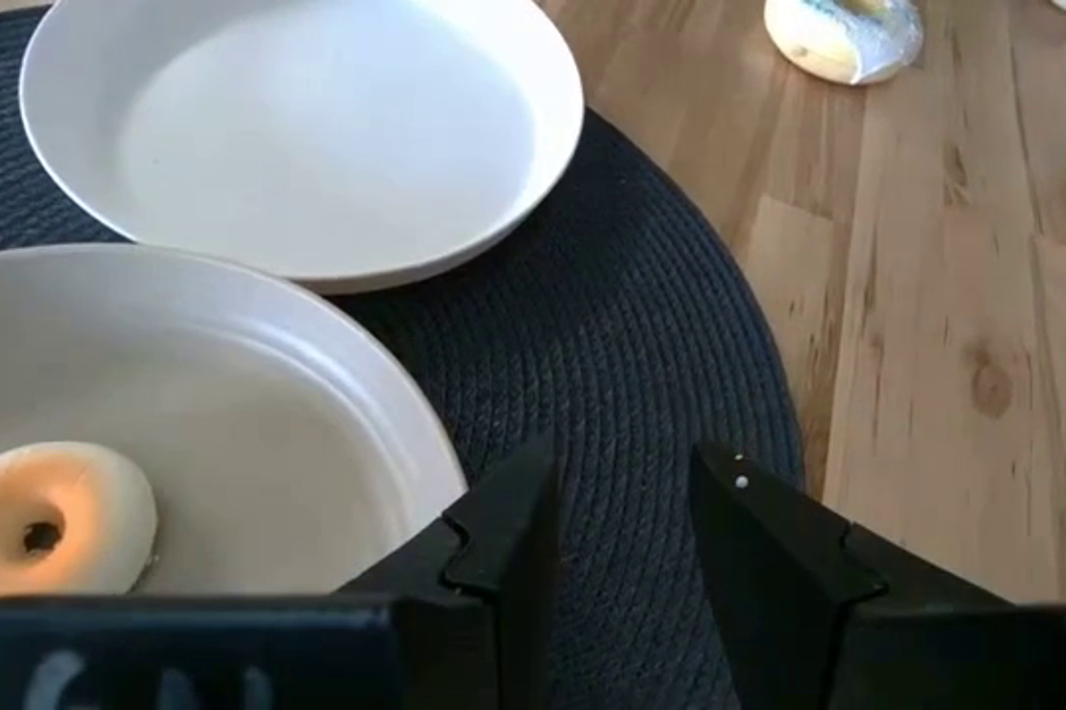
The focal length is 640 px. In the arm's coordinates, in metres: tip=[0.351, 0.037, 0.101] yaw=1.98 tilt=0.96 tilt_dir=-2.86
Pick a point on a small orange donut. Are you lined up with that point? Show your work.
Small orange donut: pixel (36, 523)
Going straight down, the gripper lands at: (557, 606)
Offset right in the image ~ -0.131 m
Offset up in the image ~ 0.008 m
Image right, in the arm's axes = (cos(yaw), sin(yaw)) = (cos(1.98), sin(1.98)) = (-0.398, 0.917)
Image up, in the arm's axes = (-sin(yaw), cos(yaw)) = (-0.917, -0.398)
Move = offset right * image right + offset up * image up = -0.131 * (-0.398, 0.917) + 0.008 * (-0.917, -0.398) = (0.045, -0.123) m
New position = tip + move = (0.351, 0.037) + (0.045, -0.123) = (0.396, -0.086) m
Distance to move = sqrt(0.045**2 + (-0.123)**2) = 0.131 m
Lined up (within 0.02 m)? 0.131 >= 0.02, so no
